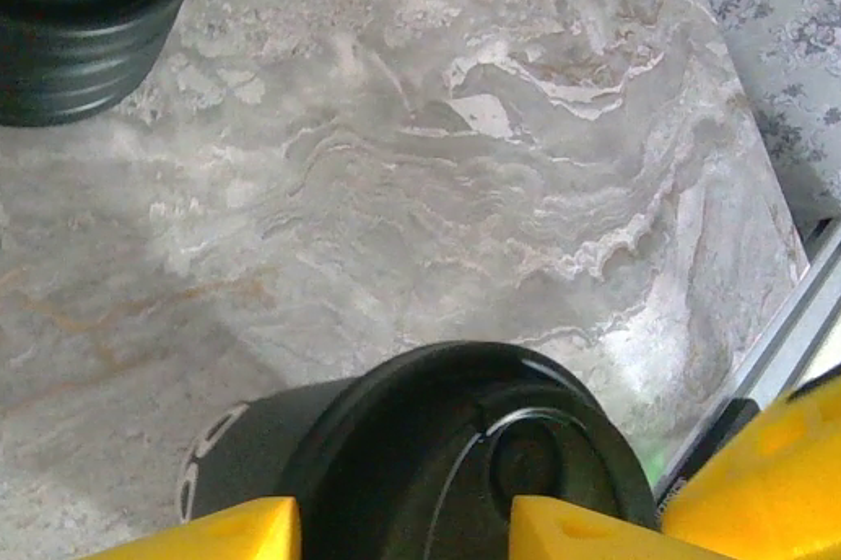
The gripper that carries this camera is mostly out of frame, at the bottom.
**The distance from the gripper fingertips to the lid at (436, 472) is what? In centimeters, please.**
1cm

